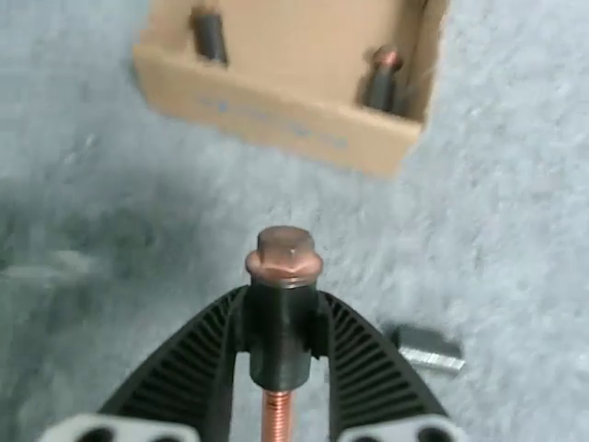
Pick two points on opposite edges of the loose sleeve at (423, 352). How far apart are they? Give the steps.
True size ≈ 2.1 cm
Edges: (420, 368), (428, 328)
Size in pixels = √((428 − 420)² + (368 − 328)²) = 41 px
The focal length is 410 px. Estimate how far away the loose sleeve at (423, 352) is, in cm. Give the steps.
Distance = focal length × true size / size in pixels = 410 × 2.1 / 41 = 21.0 cm
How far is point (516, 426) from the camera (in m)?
0.211
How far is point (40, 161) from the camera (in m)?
0.233
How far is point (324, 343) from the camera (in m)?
0.113
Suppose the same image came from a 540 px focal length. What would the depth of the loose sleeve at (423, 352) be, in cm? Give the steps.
Distance = focal length × true size / size in pixels = 540 × 2.1 / 41 = 27.7 cm
